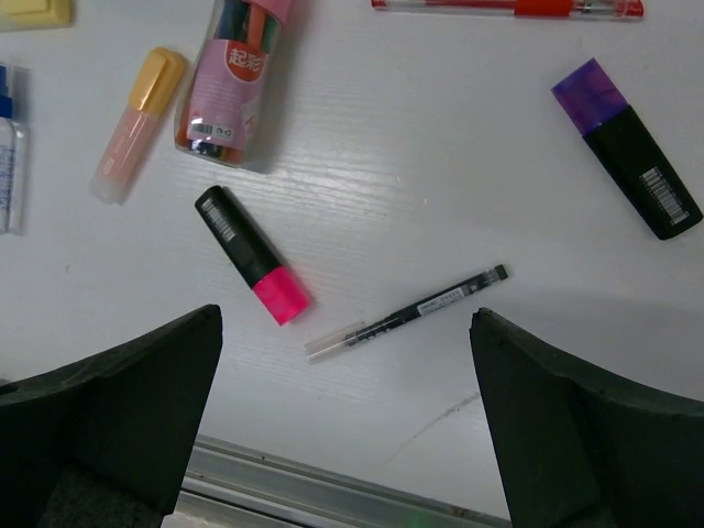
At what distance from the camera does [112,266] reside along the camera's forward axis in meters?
0.332

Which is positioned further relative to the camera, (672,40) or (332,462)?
(332,462)

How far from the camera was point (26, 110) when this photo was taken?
336 millimetres

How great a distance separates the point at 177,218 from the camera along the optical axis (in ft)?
1.030

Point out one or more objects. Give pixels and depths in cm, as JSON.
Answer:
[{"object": "metal rail", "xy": [331, 488], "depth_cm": 30.8}, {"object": "pink marker", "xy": [252, 267], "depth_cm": 28.7}, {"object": "black pen", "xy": [411, 312], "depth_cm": 27.4}, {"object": "purple marker", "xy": [627, 149], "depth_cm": 22.9}, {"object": "orange marker", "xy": [136, 121], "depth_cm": 29.9}]

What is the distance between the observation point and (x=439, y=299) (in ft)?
0.879

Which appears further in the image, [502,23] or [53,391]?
[502,23]

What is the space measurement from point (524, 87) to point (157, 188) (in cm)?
25.7

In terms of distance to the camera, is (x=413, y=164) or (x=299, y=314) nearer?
(x=413, y=164)

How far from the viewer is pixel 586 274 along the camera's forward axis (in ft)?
0.829

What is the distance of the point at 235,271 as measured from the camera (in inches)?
12.09

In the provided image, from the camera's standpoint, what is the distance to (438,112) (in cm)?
26.3

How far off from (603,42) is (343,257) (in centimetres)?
19.6

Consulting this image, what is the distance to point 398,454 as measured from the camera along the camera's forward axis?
11.53 inches

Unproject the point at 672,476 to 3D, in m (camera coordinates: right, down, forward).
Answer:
(0.041, 0.028, 0.056)

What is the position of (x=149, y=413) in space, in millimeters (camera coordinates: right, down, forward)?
(-50, 35, 100)

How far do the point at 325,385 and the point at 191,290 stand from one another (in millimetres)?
120

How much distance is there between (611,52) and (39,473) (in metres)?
0.296
